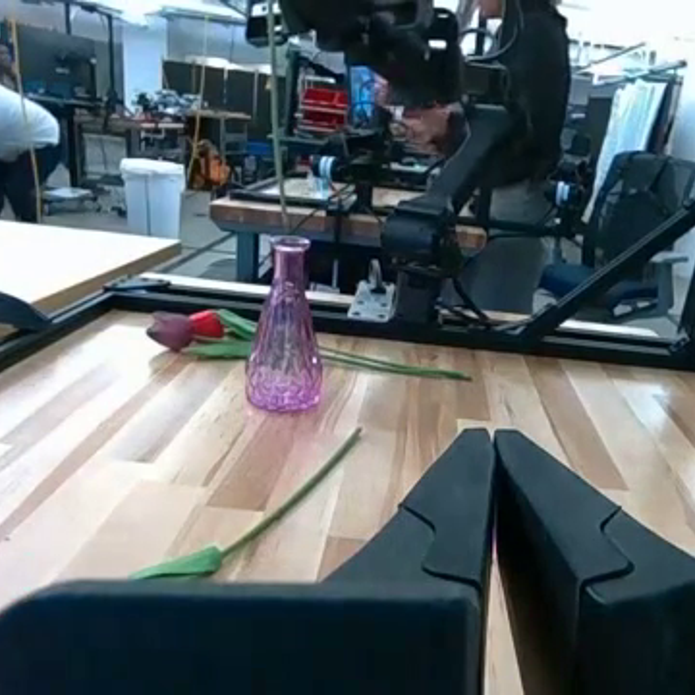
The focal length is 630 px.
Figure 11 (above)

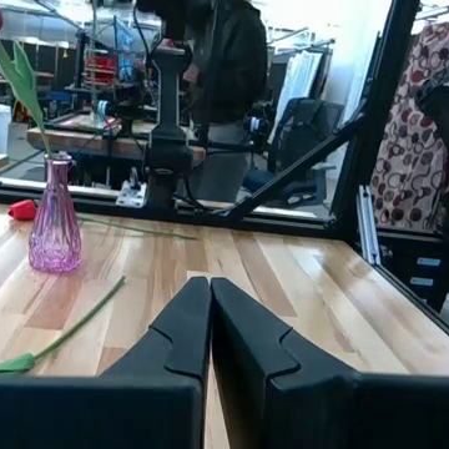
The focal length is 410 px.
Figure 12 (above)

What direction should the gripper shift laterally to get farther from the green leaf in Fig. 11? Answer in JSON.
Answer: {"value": "right"}
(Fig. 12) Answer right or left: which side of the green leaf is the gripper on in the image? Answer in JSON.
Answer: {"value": "right"}
